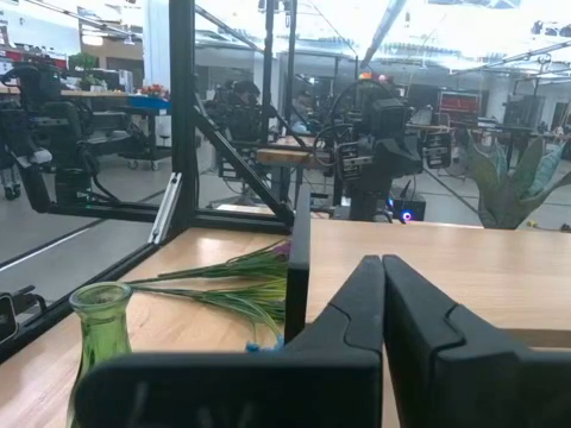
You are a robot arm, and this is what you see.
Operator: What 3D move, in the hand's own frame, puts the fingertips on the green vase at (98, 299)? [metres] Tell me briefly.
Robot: 0.173 metres left, 0.088 metres down and 0.122 metres forward to reach the green vase at (98, 299).
